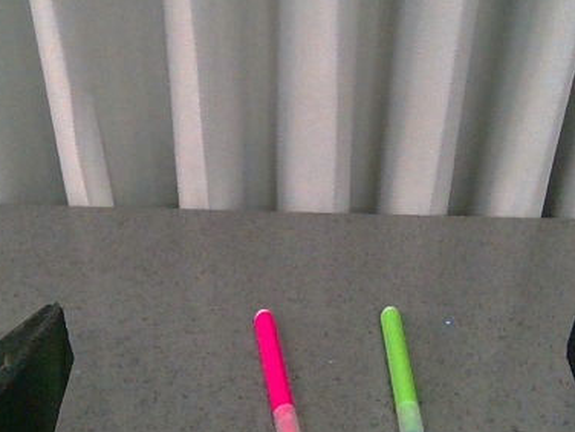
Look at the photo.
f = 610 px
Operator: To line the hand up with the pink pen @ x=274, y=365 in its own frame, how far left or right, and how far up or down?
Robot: Right: 2 mm / down: 262 mm
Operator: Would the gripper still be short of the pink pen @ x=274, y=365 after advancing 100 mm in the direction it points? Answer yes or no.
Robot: Yes
